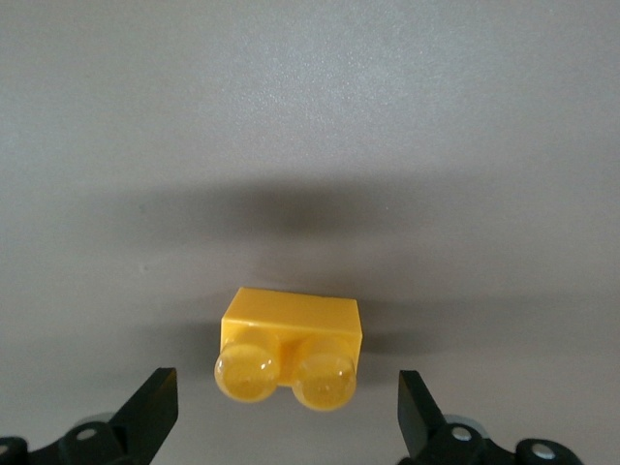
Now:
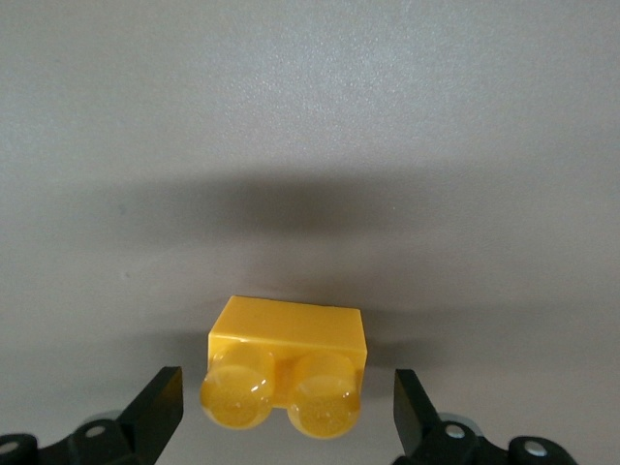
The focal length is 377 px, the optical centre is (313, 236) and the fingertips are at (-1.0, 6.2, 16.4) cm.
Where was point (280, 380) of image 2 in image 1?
[285, 360]
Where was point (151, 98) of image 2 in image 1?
[170, 109]
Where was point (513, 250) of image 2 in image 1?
[500, 247]
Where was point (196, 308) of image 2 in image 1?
[208, 298]
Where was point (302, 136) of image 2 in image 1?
[305, 143]
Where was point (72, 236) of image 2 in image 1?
[96, 233]
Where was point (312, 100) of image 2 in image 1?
[313, 111]
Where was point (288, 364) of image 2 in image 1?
[291, 346]
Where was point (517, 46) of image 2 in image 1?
[496, 64]
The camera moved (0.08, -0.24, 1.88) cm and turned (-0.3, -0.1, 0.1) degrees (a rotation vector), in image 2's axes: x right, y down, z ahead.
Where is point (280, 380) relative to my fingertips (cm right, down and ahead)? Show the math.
Match in image 1: (285, 360)
Lens distortion: small
Corrected for the turn = (285, 360) rotated by (0.3, 0.1, -0.1) degrees = (286, 358)
Shift in y = 358 − 380 = -22 px
Pixels from centre = 358 − 236 = 122 px
Depth = (focal length × move down − pixels from centre × move ahead) ÷ shift = (377 × (-0.24) − 122 × 1.88) ÷ (-22) = (-90.48 − 229.36) ÷ (-22) = -319.84 ÷ (-22) = 14.5 cm
Right of the camera = (x − centre x) × depth ÷ focal length = (280 − 313) × 14.5 ÷ 377 = -1.3 cm
Down from the camera = (y − centre y) × depth ÷ focal length = (380 − 236) × 14.5 ÷ 377 = 5.5 cm
From the fingertips = (right, down, depth) − fingertips = (-1.3, 5.5, 14.5) − (-1.0, 6.2, 16.4) = (-0.3, -0.7, -1.9) cm
Between the fingers? yes
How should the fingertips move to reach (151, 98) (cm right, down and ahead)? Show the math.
Match in image 1: (170, 109)
Lens distortion: small
Corrected for the turn = (170, 109) rotated by (0.3, 0.1, -0.1) degrees = (170, 107)
Shift in x = 170 − 151 = 19 px
Pixels from centre = 170 − 313 = -143 px
Depth = (focal length × move right − pixels from centre × move ahead) ÷ shift = (377 × 0.08 − (-143) × 1.88) ÷ 19 = (30.16 − (-268.84)) ÷ 19 = 299 ÷ 19 = 15.7 cm
Right of the camera = (x − centre x) × depth ÷ focal length = (151 − 313) × 15.7 ÷ 377 = -6.7 cm
Down from the camera = (y − centre y) × depth ÷ focal length = (98 − 236) × 15.7 ÷ 377 = -5.7 cm
From the fingertips = (right, down, depth) − fingertips = (-6.7, -5.7, 15.7) − (-1.0, 6.2, 16.4) = (-5.7, -11.9, -0.7) cm
Between the fingers? no
